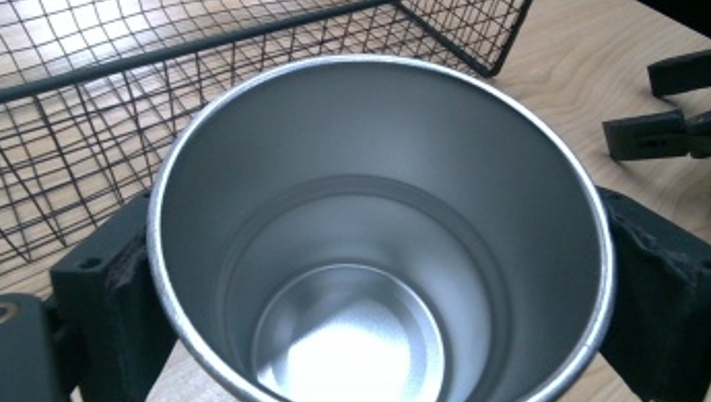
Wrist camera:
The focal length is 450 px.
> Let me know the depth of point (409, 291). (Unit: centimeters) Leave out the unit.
12.2
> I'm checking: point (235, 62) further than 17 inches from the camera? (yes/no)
no
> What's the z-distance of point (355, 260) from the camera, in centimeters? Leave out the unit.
12.4
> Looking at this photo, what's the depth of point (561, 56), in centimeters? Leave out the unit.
33.5
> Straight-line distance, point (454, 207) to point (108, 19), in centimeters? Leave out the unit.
28.5
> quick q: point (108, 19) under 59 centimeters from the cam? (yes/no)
yes
